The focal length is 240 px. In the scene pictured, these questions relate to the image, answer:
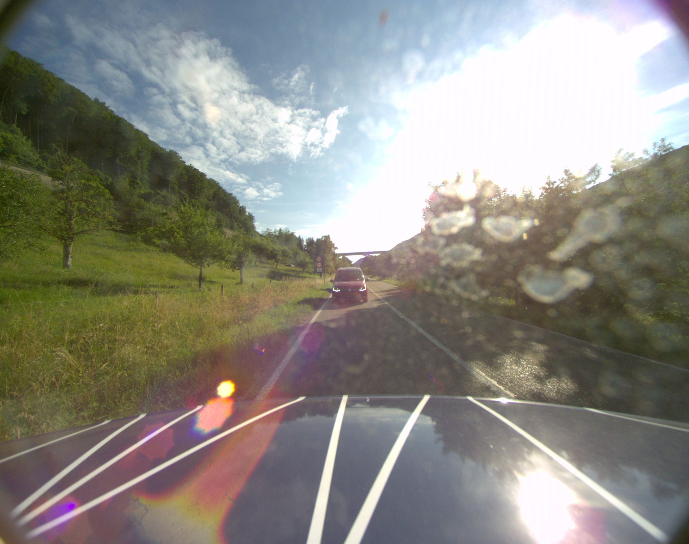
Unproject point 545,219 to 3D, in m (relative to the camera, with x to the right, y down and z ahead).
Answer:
(6.35, -1.75, 7.69)

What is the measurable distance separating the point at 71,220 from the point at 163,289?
268 inches

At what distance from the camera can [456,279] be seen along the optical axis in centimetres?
1879

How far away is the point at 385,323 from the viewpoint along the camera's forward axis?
769 cm

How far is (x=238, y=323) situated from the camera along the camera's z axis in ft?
23.4

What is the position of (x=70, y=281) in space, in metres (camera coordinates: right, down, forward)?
(-13.28, 0.32, 11.66)

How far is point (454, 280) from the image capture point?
57.7 ft

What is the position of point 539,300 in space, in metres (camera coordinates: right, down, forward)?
(7.50, 1.01, 9.36)

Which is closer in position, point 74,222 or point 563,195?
point 563,195

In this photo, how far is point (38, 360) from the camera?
11.1 ft

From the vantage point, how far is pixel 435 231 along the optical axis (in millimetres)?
15109

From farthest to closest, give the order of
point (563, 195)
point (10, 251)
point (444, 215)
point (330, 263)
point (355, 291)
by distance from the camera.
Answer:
1. point (330, 263)
2. point (444, 215)
3. point (355, 291)
4. point (563, 195)
5. point (10, 251)

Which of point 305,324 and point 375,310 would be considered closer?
point 305,324

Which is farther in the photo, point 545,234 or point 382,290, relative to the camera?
point 382,290

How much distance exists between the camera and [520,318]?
7.08 m

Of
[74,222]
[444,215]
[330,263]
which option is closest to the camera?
[444,215]

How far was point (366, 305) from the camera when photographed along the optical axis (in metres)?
11.8

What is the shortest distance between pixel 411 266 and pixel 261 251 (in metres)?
33.5

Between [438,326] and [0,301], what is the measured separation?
12.7m

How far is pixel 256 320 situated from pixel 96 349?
3.81 meters

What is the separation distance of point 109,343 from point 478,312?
10458 mm

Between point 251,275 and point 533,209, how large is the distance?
31.2 metres

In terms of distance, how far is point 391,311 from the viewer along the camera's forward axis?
962 cm
